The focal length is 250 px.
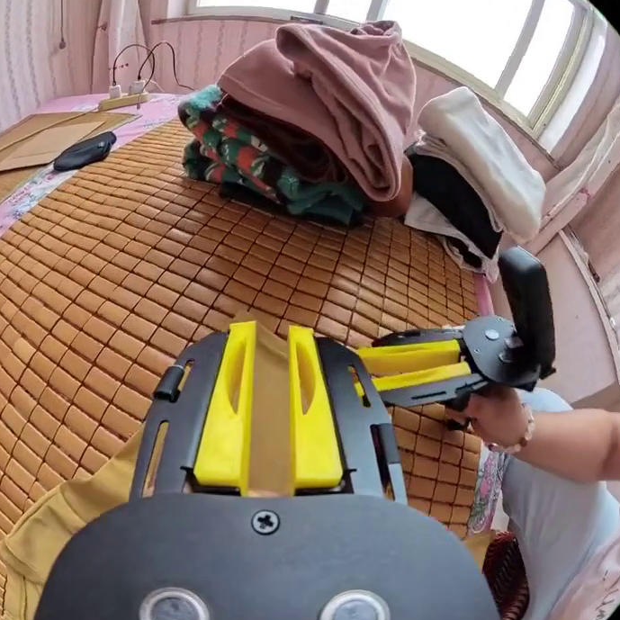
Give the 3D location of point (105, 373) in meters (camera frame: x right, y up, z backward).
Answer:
(-0.229, -0.071, -0.221)

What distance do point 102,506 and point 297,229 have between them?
47.5cm

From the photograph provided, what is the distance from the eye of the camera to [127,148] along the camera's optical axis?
480mm

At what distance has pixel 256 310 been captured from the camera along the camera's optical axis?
323mm

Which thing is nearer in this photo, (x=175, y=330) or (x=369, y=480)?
(x=369, y=480)

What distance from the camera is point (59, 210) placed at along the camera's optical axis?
0.320 metres

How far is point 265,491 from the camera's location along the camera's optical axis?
209 millimetres

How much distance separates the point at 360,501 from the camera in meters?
0.048

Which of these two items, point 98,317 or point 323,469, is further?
point 98,317

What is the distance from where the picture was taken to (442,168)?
457mm

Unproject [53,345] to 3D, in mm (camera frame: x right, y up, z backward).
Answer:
(-317, -40, -210)

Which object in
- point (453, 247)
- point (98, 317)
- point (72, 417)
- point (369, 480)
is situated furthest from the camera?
point (453, 247)

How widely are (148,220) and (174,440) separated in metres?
0.423

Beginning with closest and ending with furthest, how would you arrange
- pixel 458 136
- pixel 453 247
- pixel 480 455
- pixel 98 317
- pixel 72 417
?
pixel 72 417, pixel 98 317, pixel 480 455, pixel 458 136, pixel 453 247

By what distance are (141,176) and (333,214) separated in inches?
16.16

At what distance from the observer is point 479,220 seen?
47.0cm

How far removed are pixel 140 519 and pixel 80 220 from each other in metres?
0.517

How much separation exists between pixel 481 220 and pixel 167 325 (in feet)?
2.025

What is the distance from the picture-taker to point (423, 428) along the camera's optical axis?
0.978ft

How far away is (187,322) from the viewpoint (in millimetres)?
286

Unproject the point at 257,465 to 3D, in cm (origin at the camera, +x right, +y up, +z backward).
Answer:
(-4.9, -15.6, -22.1)

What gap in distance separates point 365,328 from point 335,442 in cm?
29.5

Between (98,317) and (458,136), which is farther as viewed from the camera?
(458,136)
